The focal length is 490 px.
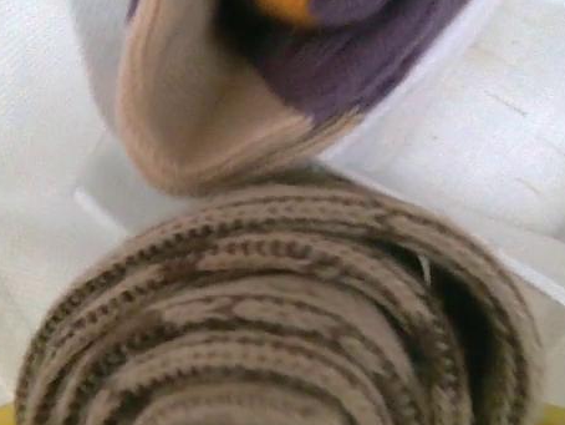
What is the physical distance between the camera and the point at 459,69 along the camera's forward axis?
14.9 centimetres

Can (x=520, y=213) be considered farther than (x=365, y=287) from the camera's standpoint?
Yes

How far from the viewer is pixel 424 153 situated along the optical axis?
0.153 metres

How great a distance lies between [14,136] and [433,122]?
0.143 metres

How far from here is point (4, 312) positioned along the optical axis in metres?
0.176

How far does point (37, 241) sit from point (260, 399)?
148 millimetres

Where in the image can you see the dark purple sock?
(370, 29)

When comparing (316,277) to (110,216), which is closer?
(316,277)

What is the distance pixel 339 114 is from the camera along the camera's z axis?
0.068 meters

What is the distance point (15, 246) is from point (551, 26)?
7.50 inches

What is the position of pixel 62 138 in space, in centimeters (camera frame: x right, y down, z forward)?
(-7.7, -2.6, 16.6)

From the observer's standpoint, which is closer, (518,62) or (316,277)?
(316,277)

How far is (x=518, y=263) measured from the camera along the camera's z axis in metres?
0.152

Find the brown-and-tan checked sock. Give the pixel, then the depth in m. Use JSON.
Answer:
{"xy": [283, 328], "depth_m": 0.055}

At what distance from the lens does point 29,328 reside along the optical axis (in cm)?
17.5

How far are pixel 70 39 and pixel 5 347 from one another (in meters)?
0.117

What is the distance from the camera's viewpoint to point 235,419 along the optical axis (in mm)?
52

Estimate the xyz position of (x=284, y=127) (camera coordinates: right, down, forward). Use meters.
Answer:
(0.000, -0.012, 0.069)

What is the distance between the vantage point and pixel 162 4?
2.53 inches
